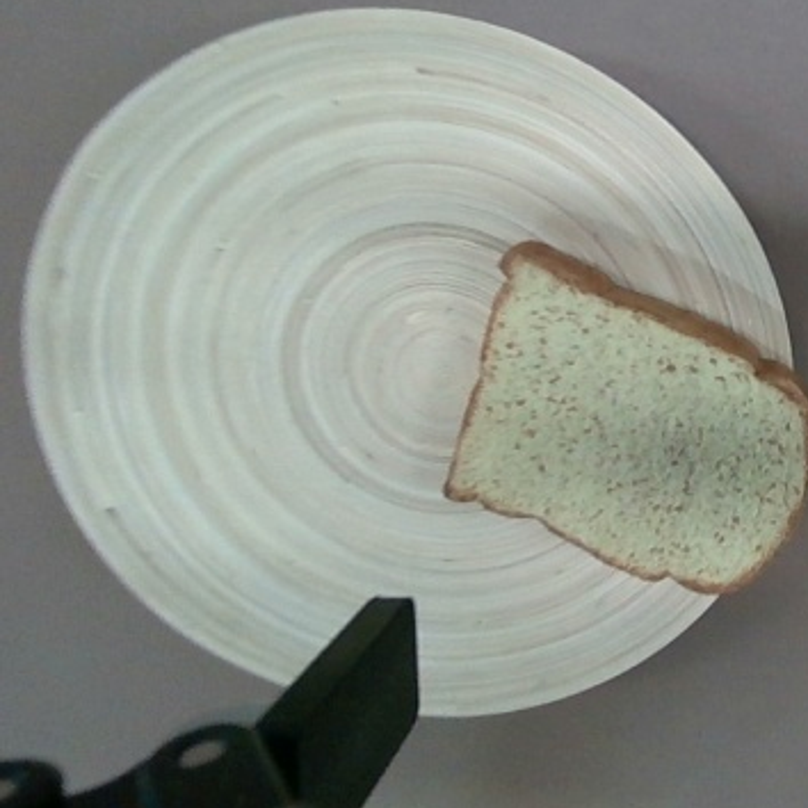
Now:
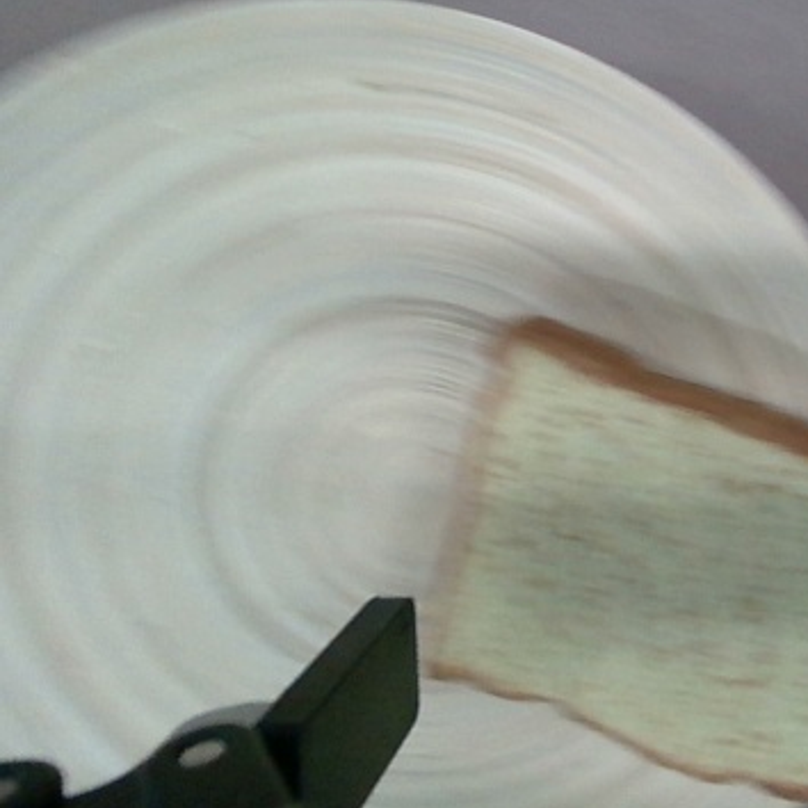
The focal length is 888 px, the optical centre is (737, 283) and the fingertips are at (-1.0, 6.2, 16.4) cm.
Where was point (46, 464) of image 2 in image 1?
[181, 330]
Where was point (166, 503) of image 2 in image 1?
[264, 364]
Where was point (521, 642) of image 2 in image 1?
[513, 474]
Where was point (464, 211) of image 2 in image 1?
[486, 162]
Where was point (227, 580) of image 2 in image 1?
[306, 421]
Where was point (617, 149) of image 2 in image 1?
[596, 124]
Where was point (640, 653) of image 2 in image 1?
[597, 485]
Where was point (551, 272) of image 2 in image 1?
[546, 209]
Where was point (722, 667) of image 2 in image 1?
[655, 496]
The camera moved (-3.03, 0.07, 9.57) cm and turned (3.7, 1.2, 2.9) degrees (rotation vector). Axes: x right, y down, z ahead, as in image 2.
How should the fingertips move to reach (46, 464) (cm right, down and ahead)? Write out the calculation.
Match in image 1: (181, 330)
Lens distortion: small
Corrected for the turn = (181, 330) rotated by (-3.7, -1.2, -2.9) degrees = (156, 418)
Parallax in x = 156 - 46 = 110 px
Pixels from centre = 156 - 737 = -581 px
Depth = (focal length × move right - pixels from centre × move ahead) / parallax = (888 × (-3.03) - (-581) × 9.57) / 110 = (-2690.64 - (-5560.17)) / 110 = 2869.53 / 110 = 26.1 cm
Right of the camera ≈ -20.6 cm
Down from the camera ≈ 5.4 cm
Offset = (right, down, depth) - fingertips = (-20.6, 5.4, 26.1) - (-1.0, 6.2, 16.4) = (-19.6, -0.8, 9.7) cm
If I closed now, would that point be between the fingertips? no
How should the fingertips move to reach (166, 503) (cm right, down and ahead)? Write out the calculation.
Match in image 1: (264, 364)
Lens distortion: small
Corrected for the turn = (264, 364) rotated by (-3.7, -1.2, -2.9) degrees = (242, 448)
Parallax in x = 242 - 166 = 76 px
Pixels from centre = 242 - 737 = -495 px
Depth = (focal length × move right - pixels from centre × move ahead) / parallax = (888 × (-3.03) - (-495) × 9.57) / 76 = (-2690.64 - (-4737.15)) / 76 = 2046.51 / 76 = 26.9 cm
Right of the camera ≈ -17.5 cm
Down from the camera ≈ 6.8 cm
Offset = (right, down, depth) - fingertips = (-17.5, 6.8, 26.9) - (-1.0, 6.2, 16.4) = (-16.5, 0.6, 10.5) cm
If I closed now, would that point be between the fingertips? no
